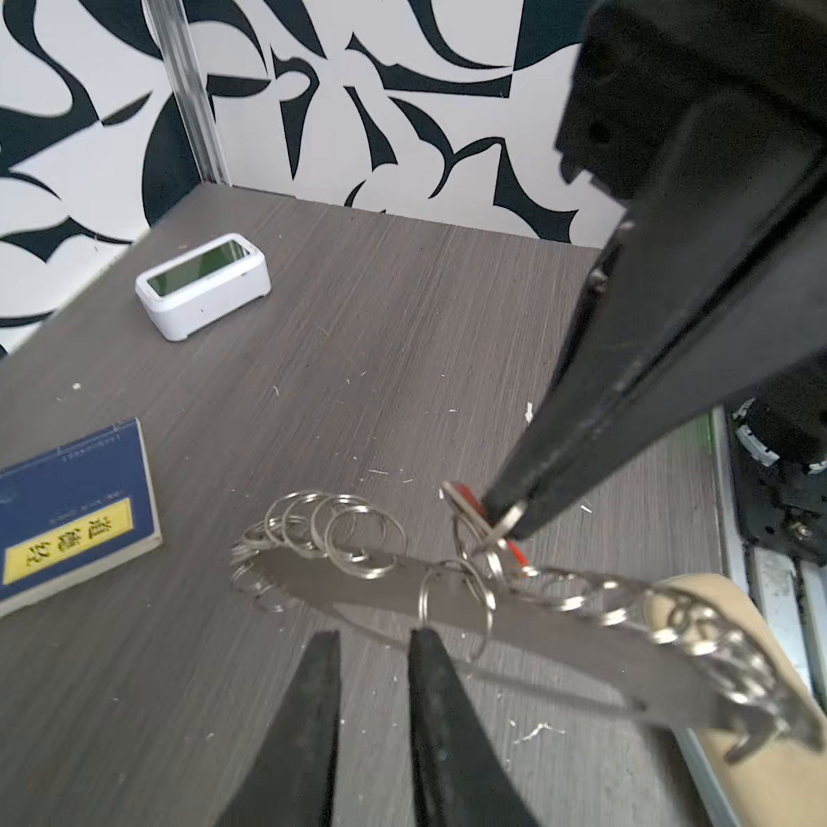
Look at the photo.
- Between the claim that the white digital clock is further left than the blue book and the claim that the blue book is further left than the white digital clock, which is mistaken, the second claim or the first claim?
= the first claim
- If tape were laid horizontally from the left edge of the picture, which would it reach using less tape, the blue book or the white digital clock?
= the blue book
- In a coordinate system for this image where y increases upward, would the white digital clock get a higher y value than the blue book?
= yes
